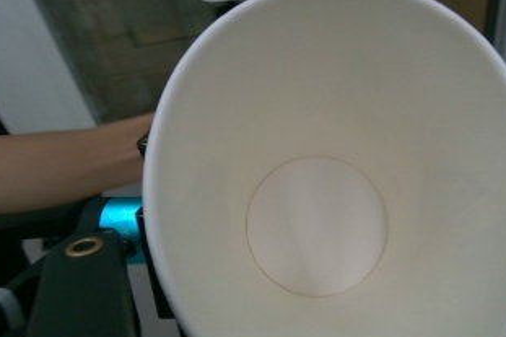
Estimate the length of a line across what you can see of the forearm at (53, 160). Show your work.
Real span ≈ 7.7 cm
Opposite edges: (50, 132), (59, 203)
Apparent span = √((59 - 50)² + (203 - 132)²) = 72 px
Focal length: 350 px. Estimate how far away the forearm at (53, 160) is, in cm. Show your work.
Distance from the camera = focal length × real span / apparent span = 350 × 7.7 / 72 = 37.4 cm
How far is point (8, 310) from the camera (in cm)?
6.2
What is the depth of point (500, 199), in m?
0.079
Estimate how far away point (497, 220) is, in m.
0.078
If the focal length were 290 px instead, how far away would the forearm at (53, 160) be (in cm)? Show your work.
Distance from the camera = focal length × real span / apparent span = 290 × 7.7 / 72 = 31.0 cm
